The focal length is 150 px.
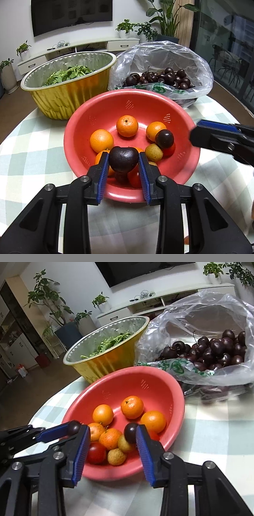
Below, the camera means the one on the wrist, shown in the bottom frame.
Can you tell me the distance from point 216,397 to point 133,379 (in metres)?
0.150

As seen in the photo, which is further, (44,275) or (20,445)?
(44,275)

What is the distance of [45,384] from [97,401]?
212.5 cm

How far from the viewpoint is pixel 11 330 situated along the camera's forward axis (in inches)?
106.15

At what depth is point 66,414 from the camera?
239 mm

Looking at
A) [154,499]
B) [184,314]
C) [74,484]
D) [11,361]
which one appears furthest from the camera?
[11,361]

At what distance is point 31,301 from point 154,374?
3.050 m

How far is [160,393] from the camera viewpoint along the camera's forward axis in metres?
0.228

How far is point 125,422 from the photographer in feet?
0.832

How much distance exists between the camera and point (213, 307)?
0.661ft

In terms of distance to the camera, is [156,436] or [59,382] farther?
[59,382]

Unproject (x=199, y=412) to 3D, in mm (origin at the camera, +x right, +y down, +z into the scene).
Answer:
(115, 36, 208)

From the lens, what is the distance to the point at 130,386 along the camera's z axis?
272 millimetres

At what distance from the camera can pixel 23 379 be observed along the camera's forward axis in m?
3.217

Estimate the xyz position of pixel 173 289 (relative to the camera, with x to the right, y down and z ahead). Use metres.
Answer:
(0.668, -1.348, 1.576)

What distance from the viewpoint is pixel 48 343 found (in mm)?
2596

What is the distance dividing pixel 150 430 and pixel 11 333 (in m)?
4.338

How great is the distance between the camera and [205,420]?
192 mm

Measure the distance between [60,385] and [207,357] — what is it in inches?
72.33

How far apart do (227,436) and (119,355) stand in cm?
23.7

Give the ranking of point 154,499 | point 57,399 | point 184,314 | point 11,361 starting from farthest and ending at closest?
point 11,361 → point 57,399 → point 184,314 → point 154,499

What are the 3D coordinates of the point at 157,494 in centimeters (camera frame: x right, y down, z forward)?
(4.1, 13.0, 14.2)
